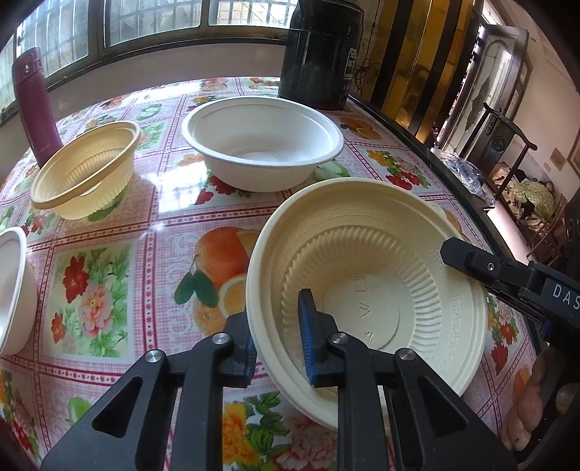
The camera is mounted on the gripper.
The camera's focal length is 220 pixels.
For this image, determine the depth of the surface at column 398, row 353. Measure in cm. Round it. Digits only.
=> 7
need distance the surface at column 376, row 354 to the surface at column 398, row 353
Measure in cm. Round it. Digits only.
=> 1
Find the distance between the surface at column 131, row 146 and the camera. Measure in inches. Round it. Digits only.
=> 6
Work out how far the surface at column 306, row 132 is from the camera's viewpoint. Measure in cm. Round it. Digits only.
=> 23
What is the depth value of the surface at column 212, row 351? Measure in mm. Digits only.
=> 70
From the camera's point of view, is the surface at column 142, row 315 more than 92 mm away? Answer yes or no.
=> Yes.
